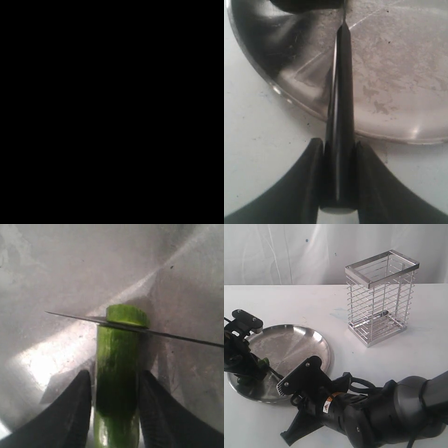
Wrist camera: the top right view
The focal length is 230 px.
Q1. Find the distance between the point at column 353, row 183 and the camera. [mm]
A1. 105 mm

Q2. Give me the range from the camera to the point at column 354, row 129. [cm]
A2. 12.5 cm

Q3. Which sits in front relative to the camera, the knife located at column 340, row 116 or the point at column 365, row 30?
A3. the knife located at column 340, row 116

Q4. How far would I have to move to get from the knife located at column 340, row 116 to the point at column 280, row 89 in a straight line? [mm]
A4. 53 mm

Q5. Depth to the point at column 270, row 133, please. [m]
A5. 0.149 m

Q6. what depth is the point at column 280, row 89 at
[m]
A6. 0.154 m

